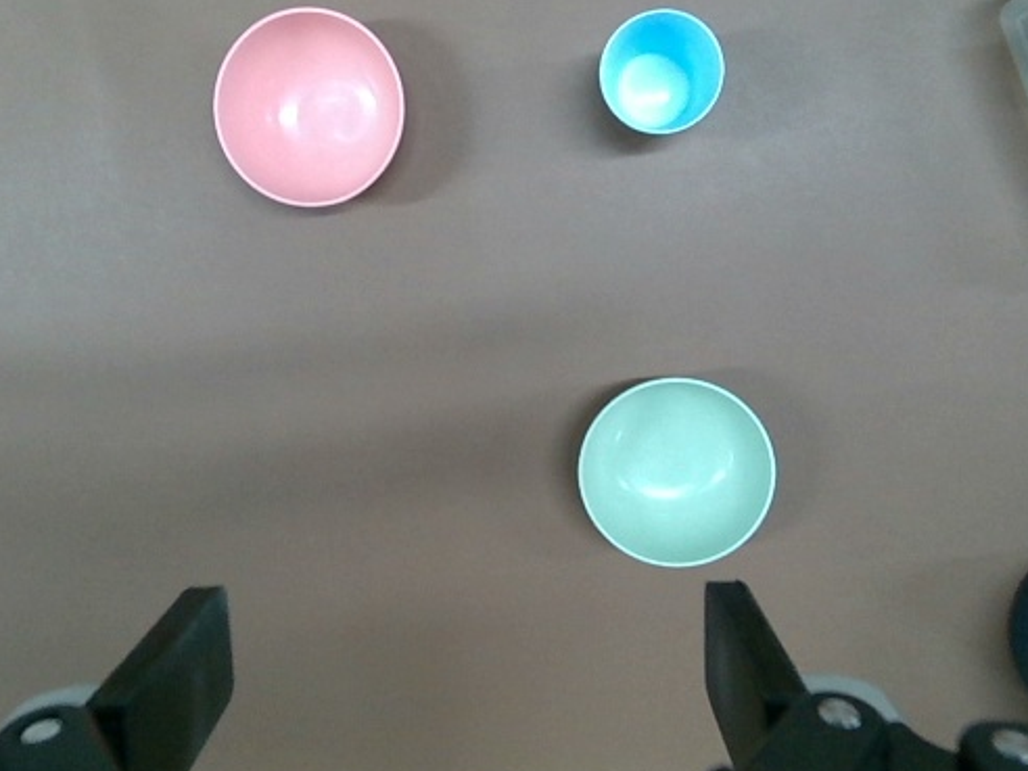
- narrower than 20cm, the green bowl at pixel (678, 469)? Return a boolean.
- true
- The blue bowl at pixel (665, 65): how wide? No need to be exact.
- roughly 9cm
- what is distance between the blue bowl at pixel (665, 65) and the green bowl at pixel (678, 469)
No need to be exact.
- roughly 29cm
